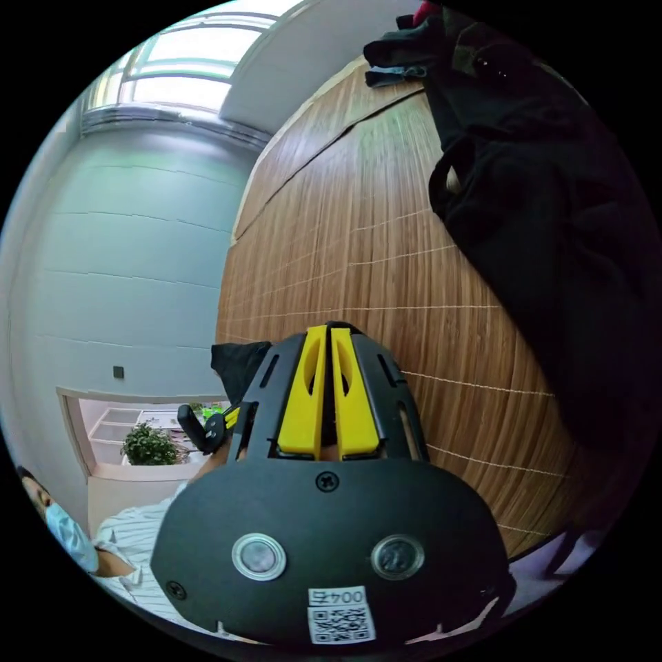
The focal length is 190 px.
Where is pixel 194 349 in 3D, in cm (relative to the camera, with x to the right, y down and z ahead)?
(-122.6, 12.4, 144.6)

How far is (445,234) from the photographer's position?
16.9 centimetres

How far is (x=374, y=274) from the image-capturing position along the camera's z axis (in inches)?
9.47

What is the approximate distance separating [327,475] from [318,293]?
0.996ft

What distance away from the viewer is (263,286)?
0.538 m

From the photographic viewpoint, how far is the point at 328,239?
0.318 metres

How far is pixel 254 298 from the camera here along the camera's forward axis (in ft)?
1.934

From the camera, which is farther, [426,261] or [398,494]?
[426,261]

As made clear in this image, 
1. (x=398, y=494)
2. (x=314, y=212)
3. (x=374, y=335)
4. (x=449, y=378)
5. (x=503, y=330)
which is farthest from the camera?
(x=314, y=212)

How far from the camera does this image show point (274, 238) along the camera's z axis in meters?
0.518

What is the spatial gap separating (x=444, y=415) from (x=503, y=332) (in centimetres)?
9.5

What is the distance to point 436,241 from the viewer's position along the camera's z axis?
0.177 meters

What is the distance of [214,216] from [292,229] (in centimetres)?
170.6

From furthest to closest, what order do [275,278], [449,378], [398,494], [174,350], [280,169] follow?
[174,350] → [280,169] → [275,278] → [449,378] → [398,494]

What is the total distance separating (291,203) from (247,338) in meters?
0.448

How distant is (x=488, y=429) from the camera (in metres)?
0.125

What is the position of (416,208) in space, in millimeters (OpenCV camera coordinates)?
(106, -158, 193)

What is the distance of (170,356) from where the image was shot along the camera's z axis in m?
1.307

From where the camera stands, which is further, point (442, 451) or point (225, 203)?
point (225, 203)

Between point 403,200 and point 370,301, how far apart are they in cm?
14.6

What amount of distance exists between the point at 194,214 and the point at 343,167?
184.6 cm

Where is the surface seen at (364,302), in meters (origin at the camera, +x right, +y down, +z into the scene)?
(0.044, -0.045, 0.250)

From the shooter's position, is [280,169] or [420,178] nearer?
[420,178]
